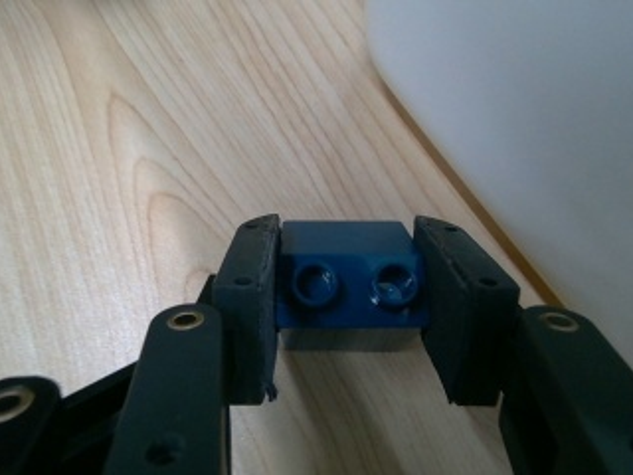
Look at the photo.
Range to point (179, 315)? Answer: 0.072 metres.
Work out how far the dark blue studded brick located at (349, 287) is from the camera's viewpoint. Answer: 0.092 metres.
What depth does the camera see point (372, 200) at? Answer: 0.135 metres.
For this image, determine the depth of point (424, 444). Answer: 0.106 metres.
How much farther from the camera is point (228, 78) than point (507, 299)? Answer: 0.082 metres.
Is it point (80, 325) or point (36, 131) that's closer to the camera? Answer: Point (80, 325).
